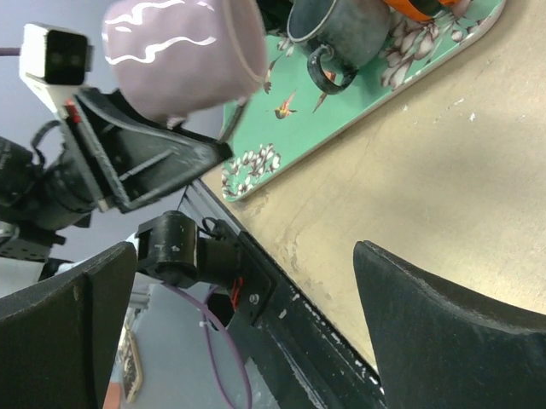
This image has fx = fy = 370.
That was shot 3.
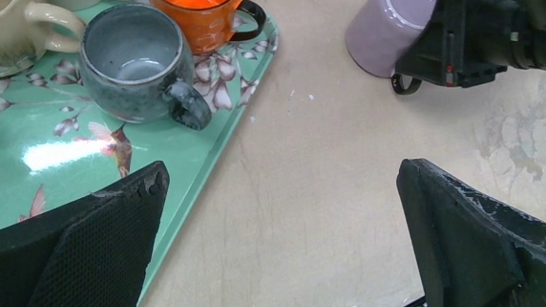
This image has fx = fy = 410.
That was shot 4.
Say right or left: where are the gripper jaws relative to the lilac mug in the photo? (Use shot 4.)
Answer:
left
